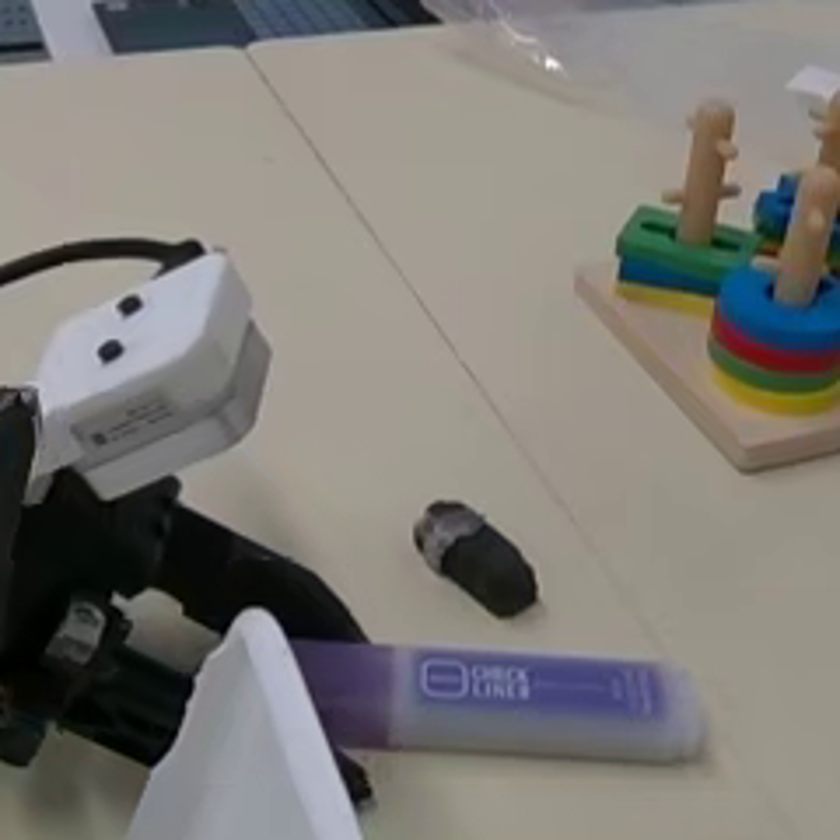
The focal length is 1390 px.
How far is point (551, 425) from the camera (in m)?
0.475
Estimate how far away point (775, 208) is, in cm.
53.4
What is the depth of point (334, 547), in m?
0.415
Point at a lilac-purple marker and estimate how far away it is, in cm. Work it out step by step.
Pixel: (379, 698)
Opposite edges: (495, 752), (501, 654)
Span in the image = sqrt((501 - 495)^2 + (752 - 654)^2) = 98 px
Actual span: about 2.4 cm
Depth = focal length * actual span / span in the image = 1390 * 2.4 / 98 = 34.0 cm
